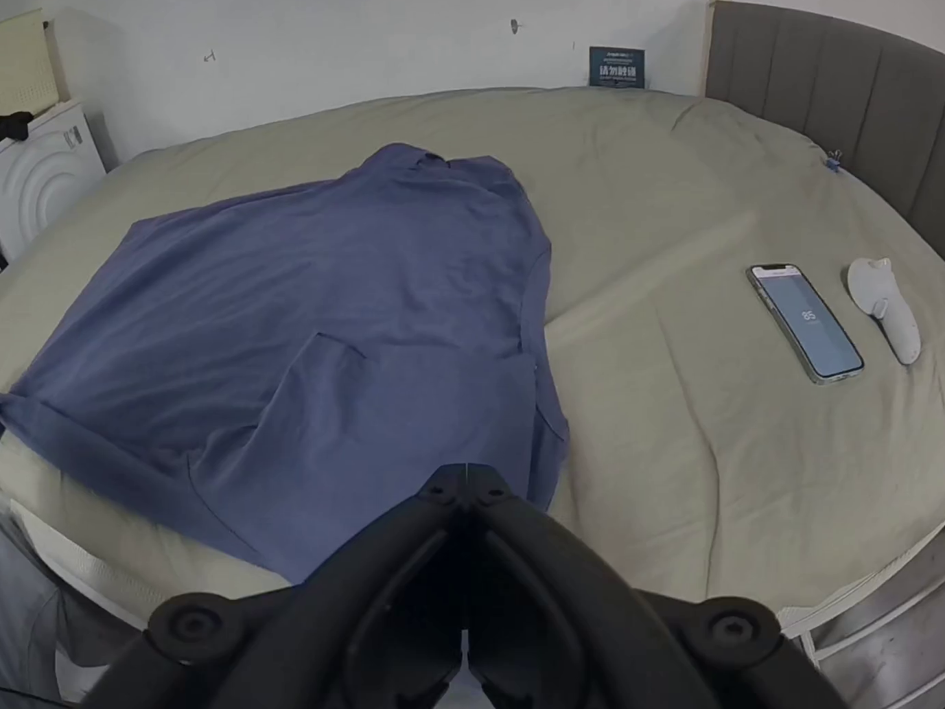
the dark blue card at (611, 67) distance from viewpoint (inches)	39
